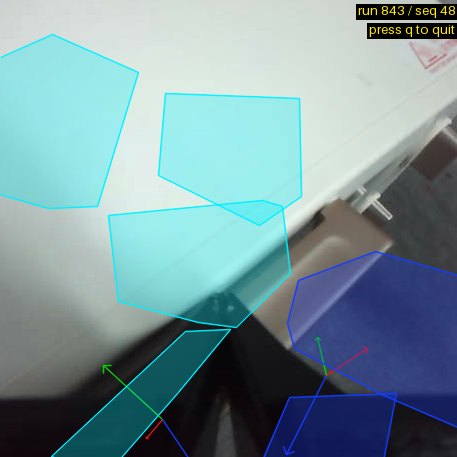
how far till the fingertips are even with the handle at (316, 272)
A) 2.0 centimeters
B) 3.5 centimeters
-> B
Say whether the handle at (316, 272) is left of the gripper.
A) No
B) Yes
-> A
